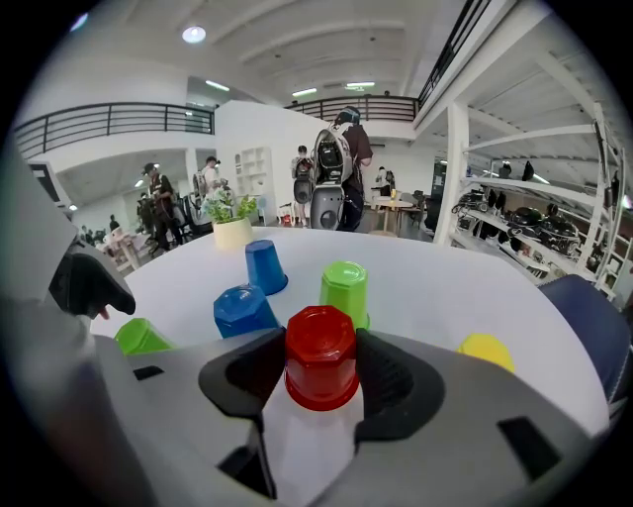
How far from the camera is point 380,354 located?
7.0 centimetres

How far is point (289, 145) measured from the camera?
3185 mm

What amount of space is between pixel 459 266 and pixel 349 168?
1064 mm

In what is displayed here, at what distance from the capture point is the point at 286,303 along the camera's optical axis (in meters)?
0.227

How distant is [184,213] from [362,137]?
4365mm

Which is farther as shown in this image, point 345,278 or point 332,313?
point 345,278

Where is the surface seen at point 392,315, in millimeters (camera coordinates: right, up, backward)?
(107, -91, -200)

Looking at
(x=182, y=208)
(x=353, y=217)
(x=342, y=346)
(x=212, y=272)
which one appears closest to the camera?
(x=342, y=346)

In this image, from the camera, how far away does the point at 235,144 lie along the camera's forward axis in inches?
135.03

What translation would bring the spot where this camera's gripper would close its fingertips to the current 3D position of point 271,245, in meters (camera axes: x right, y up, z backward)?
(-0.070, 0.067, -0.125)

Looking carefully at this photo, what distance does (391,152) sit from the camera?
14.852 ft

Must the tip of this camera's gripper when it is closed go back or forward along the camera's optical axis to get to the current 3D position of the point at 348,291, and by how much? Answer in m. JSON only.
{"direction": "forward", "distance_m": 0.035}

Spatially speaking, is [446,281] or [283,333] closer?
[283,333]

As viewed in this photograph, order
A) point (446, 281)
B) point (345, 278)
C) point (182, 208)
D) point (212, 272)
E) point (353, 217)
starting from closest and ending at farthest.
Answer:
point (345, 278) < point (446, 281) < point (212, 272) < point (353, 217) < point (182, 208)

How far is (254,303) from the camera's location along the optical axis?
0.118 meters

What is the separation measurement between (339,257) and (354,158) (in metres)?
1.100

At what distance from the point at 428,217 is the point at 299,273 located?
418.0 cm

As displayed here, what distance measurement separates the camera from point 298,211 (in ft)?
11.977

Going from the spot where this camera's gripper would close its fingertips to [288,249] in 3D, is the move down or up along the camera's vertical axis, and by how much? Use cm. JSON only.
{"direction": "up", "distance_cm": 6.6}

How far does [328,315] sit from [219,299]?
10.0 centimetres

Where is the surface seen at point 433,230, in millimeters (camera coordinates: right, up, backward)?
(2793, 575, -3155)

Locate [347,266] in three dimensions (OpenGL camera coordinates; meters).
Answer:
(0.031, -0.015, -0.166)

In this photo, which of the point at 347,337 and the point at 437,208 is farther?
the point at 437,208

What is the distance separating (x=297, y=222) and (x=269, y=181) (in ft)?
4.365

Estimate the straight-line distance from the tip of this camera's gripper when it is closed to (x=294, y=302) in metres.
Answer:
0.130

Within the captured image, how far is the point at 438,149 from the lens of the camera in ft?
13.022

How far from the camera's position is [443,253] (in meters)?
0.376
